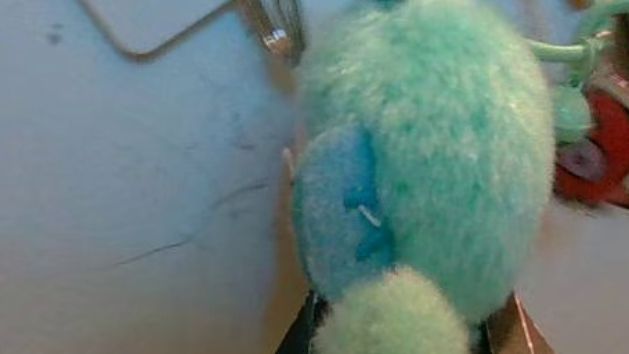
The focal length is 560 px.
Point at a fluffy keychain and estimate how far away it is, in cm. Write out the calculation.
Pixel: (425, 173)
Edges: (294, 197), (517, 271)
Apparent size = sqrt((517 - 294)^2 + (271 - 197)^2) = 235 px
Real size ≈ 3.0 cm
Distance = focal length * real size / apparent size = 560 * 3.0 / 235 = 7.1 cm
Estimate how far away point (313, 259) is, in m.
0.071
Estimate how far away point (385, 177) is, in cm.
6.7
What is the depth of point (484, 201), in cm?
6.6
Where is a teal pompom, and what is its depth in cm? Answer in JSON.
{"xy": [391, 346], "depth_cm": 6.0}
